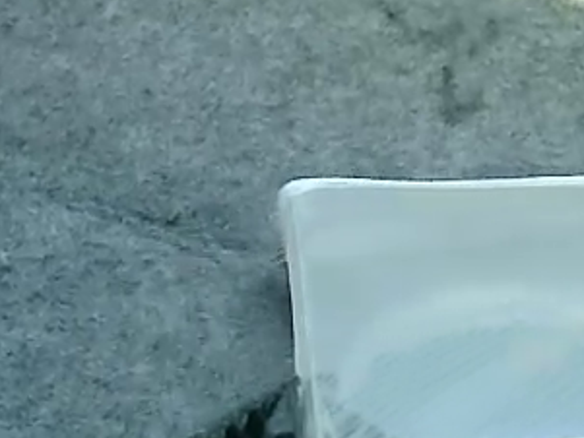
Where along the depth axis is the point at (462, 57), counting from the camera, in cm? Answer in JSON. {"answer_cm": 34.1}
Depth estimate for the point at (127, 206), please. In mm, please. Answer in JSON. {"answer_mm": 321}
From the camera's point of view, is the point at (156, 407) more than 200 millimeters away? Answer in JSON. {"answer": true}
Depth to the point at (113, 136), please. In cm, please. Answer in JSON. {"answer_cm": 33.3}
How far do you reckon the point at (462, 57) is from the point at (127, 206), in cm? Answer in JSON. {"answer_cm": 14.0}
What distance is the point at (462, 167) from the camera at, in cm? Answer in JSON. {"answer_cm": 32.0}
